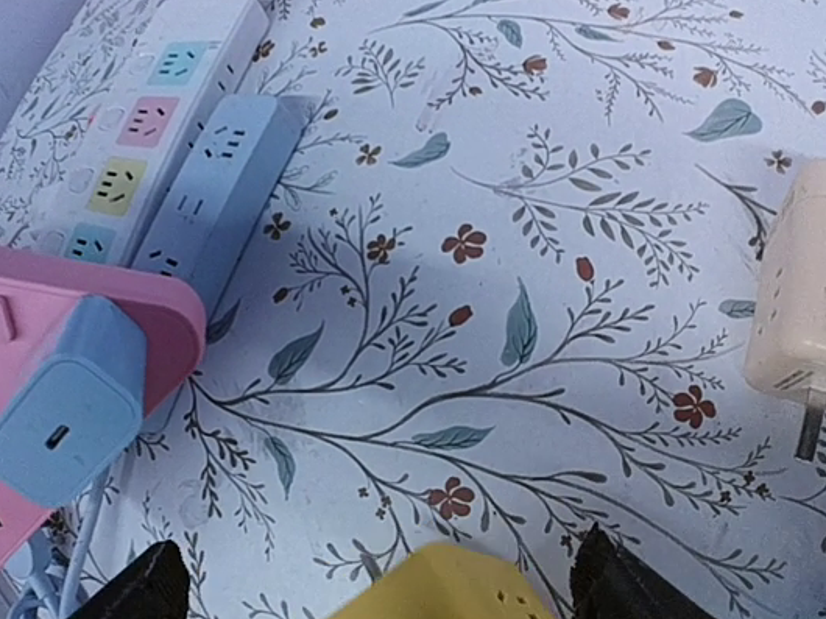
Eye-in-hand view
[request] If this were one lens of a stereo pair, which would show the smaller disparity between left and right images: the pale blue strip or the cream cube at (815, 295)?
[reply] The pale blue strip.
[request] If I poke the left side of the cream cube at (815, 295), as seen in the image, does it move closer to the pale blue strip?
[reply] No.
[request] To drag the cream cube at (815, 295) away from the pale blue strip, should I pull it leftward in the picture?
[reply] No.
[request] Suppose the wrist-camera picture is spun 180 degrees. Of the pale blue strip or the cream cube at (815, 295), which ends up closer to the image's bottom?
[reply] The pale blue strip.
